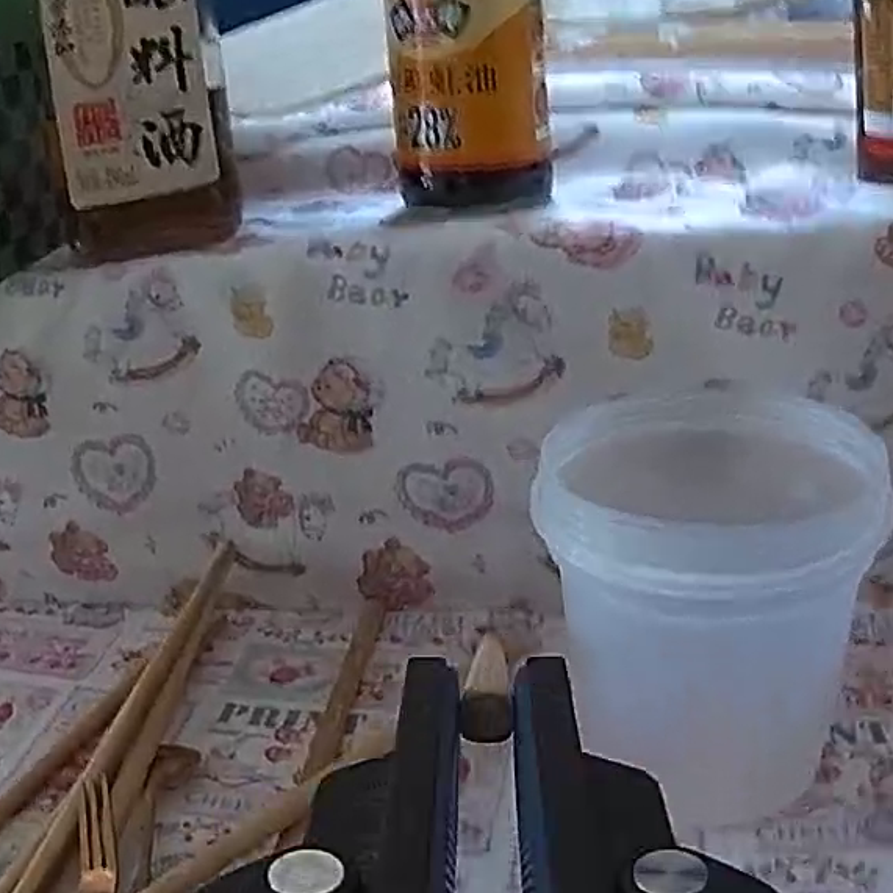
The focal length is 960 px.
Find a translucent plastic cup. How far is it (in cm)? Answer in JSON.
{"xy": [709, 585], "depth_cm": 21.4}
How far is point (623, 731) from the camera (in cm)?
25.3
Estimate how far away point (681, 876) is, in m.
0.077
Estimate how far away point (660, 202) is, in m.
0.343
